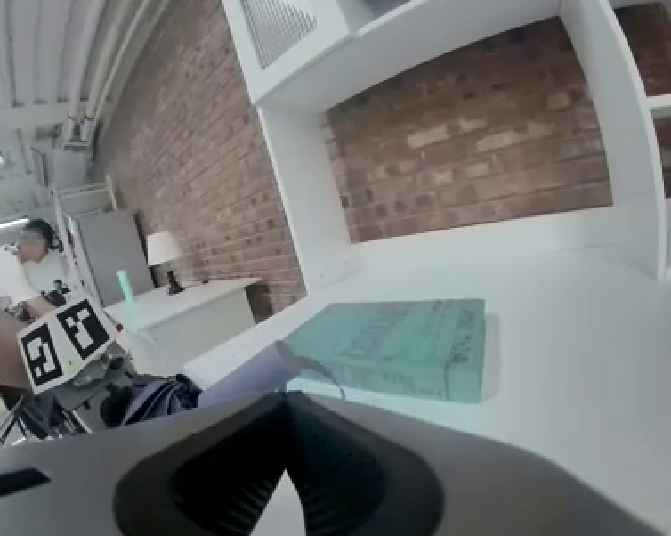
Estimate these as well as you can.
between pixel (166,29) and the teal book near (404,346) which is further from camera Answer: pixel (166,29)
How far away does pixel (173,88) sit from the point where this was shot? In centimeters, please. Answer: 120.9
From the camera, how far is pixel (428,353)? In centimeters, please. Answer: 26.0
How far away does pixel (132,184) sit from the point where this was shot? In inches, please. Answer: 75.6
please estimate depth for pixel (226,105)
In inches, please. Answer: 40.7
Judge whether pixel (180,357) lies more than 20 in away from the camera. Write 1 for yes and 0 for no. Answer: 1
